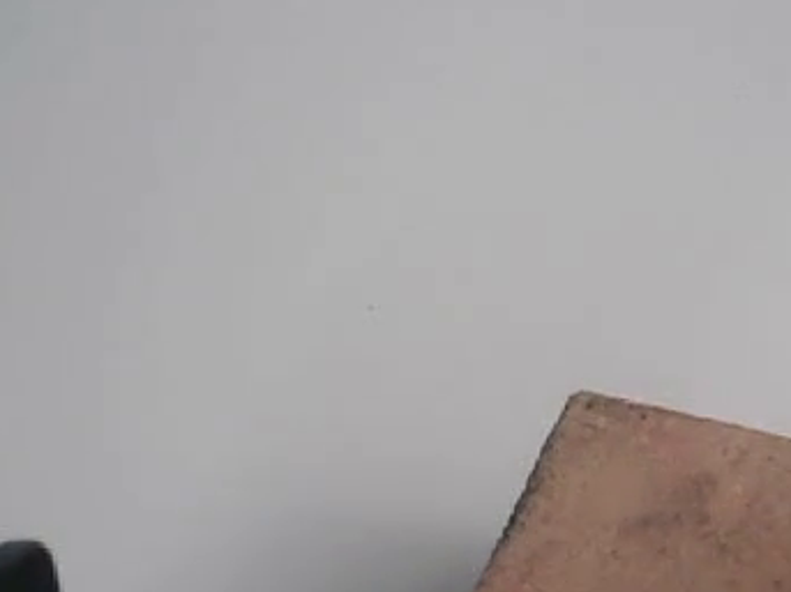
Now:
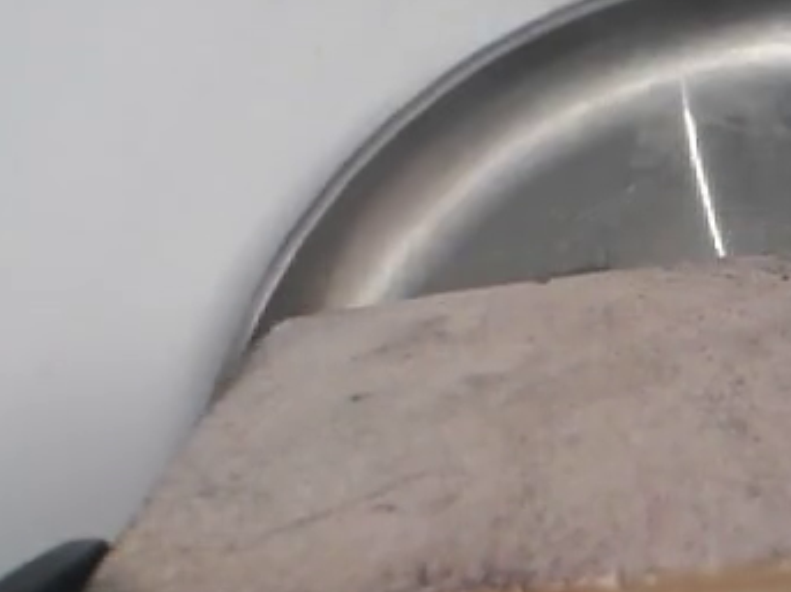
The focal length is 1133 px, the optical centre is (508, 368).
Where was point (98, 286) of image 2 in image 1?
out of view
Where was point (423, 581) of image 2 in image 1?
moved
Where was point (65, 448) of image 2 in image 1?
out of view
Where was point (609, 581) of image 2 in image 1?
out of view
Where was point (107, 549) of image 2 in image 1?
on the gripper
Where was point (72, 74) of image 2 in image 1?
out of view
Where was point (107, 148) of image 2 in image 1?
out of view
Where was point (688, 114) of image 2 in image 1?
out of view
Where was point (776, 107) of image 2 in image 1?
out of view
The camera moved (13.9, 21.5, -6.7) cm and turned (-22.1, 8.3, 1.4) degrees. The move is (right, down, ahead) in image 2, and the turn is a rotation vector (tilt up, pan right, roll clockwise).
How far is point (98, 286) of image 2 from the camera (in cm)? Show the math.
Match in image 1: out of view, so can't triangulate
Depth ~ 26.9 cm
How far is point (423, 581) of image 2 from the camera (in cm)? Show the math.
Match in image 1: it moved, so can't triangulate
Depth ~ 9.8 cm
